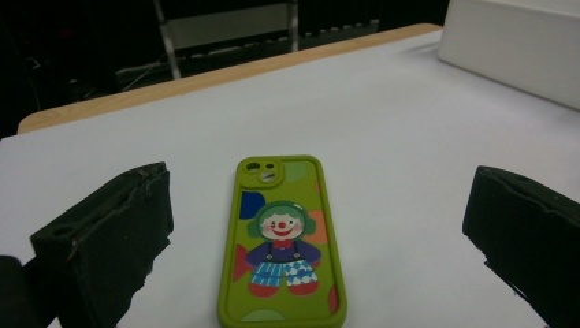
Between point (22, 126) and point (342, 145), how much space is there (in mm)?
404

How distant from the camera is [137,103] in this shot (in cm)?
41.5

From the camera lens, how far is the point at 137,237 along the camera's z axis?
7.0cm

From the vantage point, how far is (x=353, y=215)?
0.234m

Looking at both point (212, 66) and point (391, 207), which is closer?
point (391, 207)

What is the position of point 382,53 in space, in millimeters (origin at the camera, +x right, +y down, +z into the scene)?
(153, -184, 493)

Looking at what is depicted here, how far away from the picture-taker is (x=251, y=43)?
7.161 feet

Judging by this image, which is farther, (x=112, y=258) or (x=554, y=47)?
(x=554, y=47)

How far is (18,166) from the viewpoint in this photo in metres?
0.284

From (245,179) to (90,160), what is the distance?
6.42 inches

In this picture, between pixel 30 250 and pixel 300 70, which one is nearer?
pixel 30 250

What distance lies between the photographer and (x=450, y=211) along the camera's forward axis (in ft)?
0.774

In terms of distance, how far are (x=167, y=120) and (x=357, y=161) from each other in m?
0.220

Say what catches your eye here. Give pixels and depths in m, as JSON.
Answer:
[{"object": "case", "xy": [285, 246], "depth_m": 0.201}]

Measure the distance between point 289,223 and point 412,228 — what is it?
93 mm

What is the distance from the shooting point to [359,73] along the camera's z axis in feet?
1.437

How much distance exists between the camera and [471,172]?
0.884 ft

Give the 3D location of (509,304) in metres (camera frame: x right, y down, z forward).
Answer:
(0.134, 0.086, 0.180)
